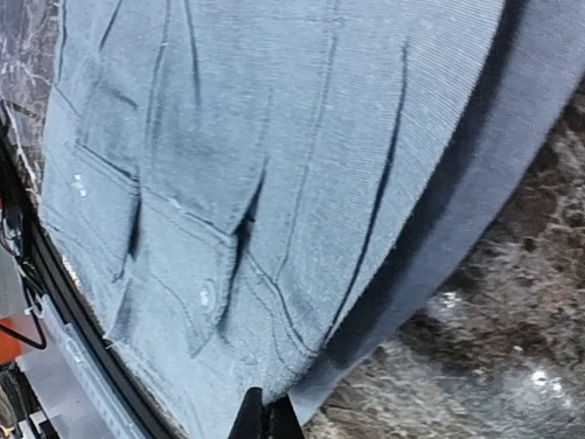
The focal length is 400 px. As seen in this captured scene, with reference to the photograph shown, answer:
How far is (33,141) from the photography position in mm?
274

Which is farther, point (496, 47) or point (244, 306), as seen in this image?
point (244, 306)

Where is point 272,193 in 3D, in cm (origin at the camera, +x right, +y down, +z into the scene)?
(-0.6, -0.8, 11.4)

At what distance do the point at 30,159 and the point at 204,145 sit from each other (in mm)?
253

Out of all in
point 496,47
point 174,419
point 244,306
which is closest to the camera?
point 496,47

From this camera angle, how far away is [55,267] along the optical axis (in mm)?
297

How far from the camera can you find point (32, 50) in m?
0.249

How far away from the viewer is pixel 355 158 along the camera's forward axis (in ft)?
0.303

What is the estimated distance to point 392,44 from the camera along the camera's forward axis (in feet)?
0.266

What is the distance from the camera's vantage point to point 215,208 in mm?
132

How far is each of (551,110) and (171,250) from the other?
13.7 centimetres

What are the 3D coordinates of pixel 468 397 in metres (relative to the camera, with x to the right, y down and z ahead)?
(0.051, 0.052, 0.101)

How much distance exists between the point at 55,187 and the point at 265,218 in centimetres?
18.4

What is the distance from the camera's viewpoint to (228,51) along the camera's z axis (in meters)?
0.113

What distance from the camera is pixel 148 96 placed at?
14.1 centimetres

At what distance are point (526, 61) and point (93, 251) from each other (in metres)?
0.224

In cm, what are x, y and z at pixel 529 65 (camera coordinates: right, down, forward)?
(4.8, -3.0, 6.7)

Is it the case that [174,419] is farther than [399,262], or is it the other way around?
[174,419]

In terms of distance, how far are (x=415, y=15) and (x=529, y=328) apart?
0.079 meters

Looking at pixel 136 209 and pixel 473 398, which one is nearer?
pixel 473 398

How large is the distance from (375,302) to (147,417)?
0.729 ft

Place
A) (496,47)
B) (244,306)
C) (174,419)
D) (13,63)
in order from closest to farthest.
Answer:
(496,47) < (244,306) < (174,419) < (13,63)

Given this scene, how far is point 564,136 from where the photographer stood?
7.3 centimetres
